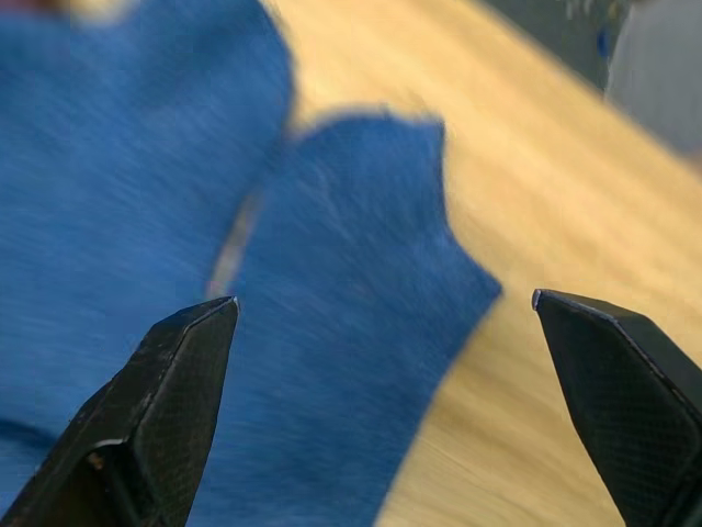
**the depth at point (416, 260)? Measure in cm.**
The camera is 18.4 centimeters from point (416, 260).

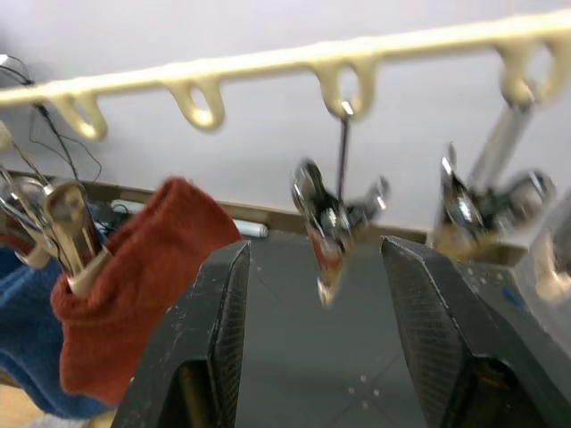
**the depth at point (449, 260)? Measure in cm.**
The camera is 8.1 centimeters from point (449, 260).

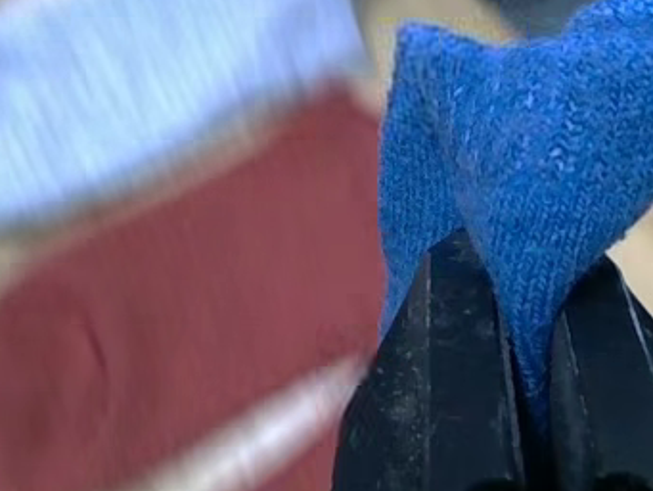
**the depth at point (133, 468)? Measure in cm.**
The camera is 24.0 centimeters from point (133, 468).

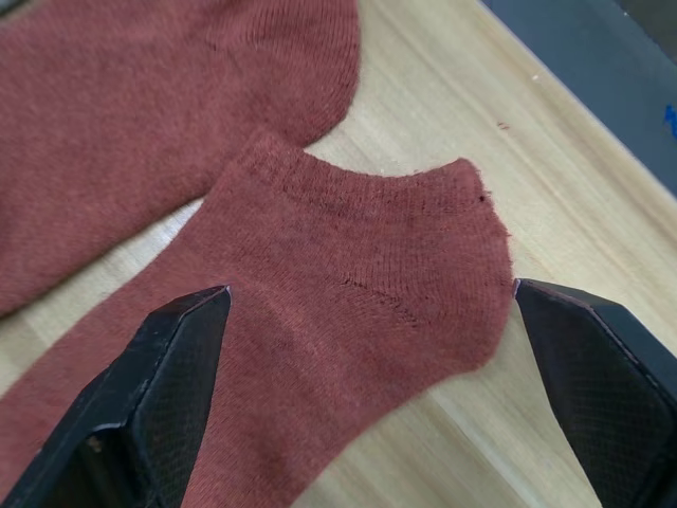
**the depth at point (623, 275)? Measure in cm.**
The camera is 13.6 centimeters from point (623, 275).

